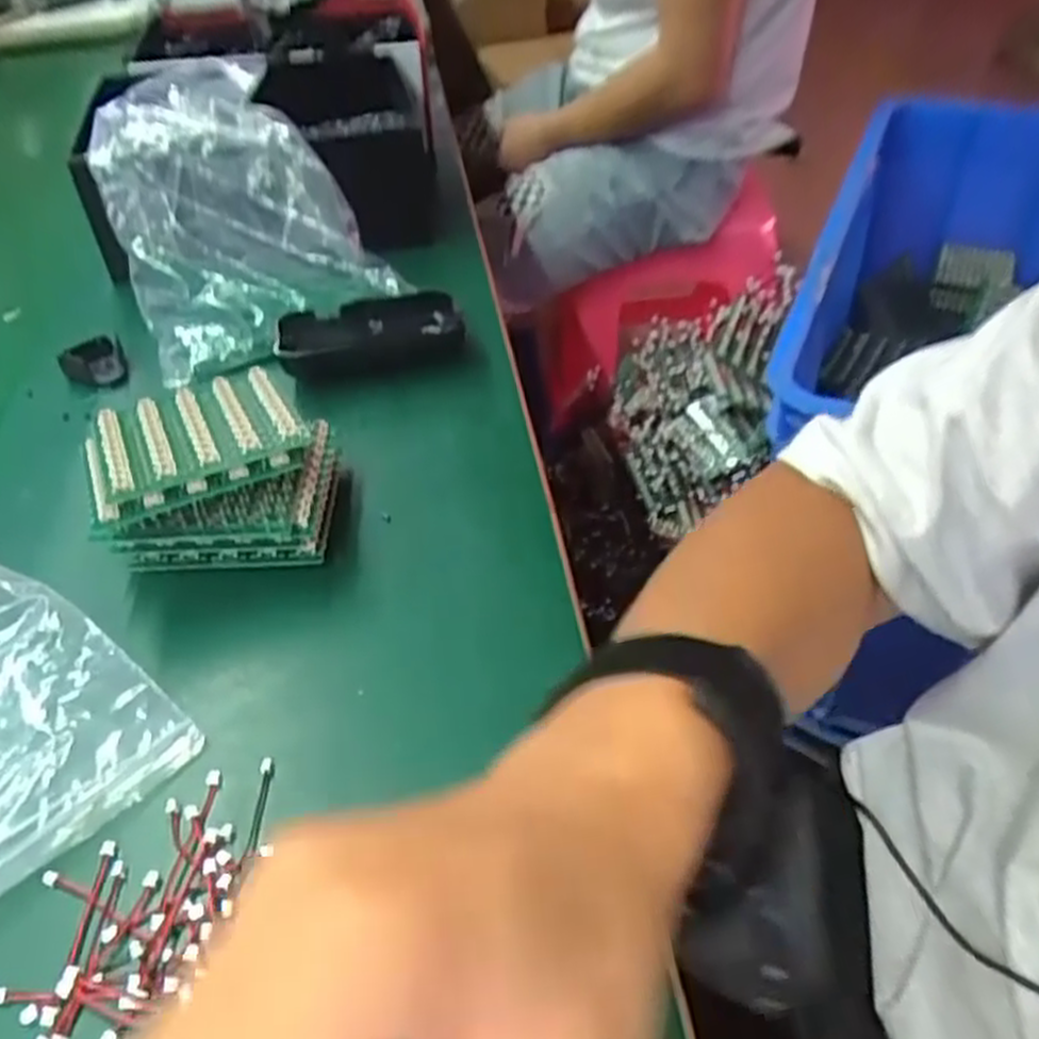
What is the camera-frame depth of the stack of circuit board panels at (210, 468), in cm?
40.6
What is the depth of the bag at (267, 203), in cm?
56.1
